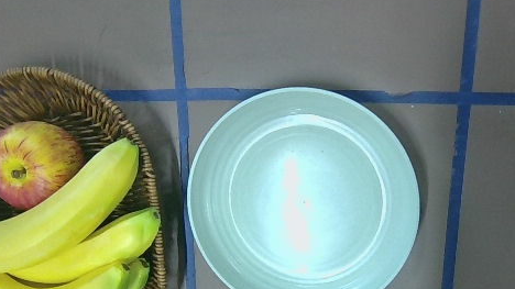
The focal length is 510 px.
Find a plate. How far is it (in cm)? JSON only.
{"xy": [304, 203], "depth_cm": 44.8}
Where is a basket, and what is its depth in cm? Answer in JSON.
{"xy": [23, 93], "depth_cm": 44.5}
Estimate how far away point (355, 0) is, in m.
0.405
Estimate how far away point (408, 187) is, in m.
0.418
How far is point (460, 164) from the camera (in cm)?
42.5
